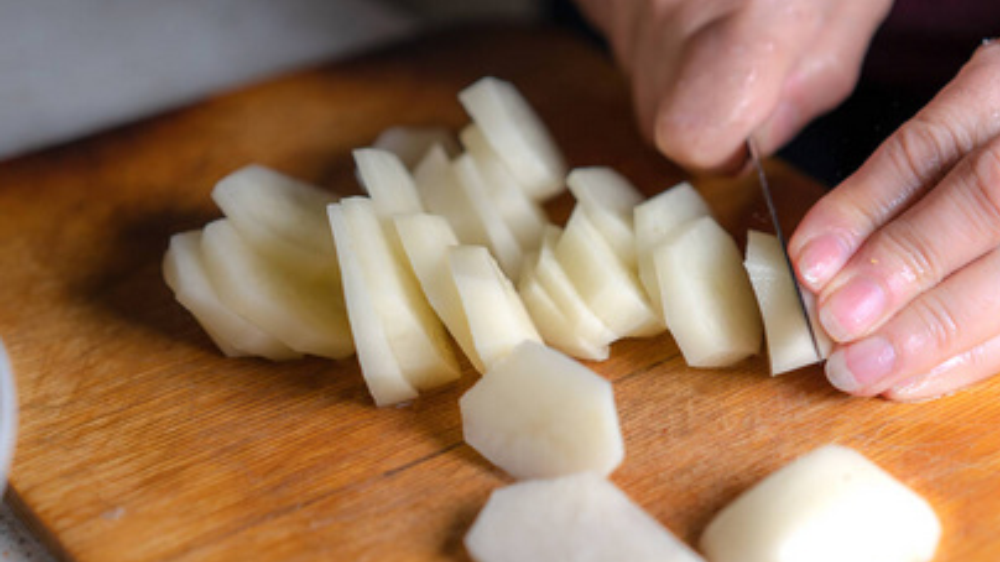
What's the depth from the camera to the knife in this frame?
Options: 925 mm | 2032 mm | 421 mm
421 mm

